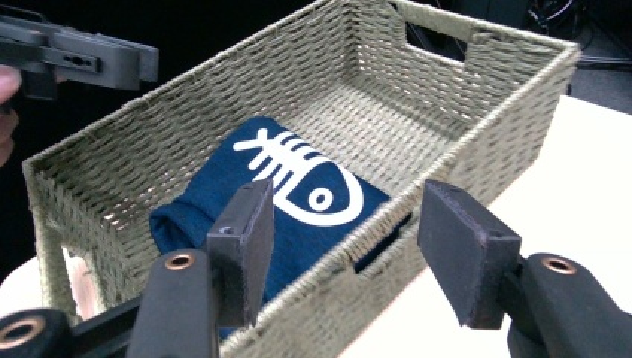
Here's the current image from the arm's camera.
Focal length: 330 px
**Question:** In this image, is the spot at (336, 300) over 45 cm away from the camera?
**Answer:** No.

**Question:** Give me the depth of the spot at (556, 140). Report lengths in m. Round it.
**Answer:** 0.33 m.

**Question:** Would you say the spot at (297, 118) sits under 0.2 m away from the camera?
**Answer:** No.

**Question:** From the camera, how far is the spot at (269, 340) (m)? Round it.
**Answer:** 0.16 m.

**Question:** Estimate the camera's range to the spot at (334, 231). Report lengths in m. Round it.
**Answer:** 0.26 m.

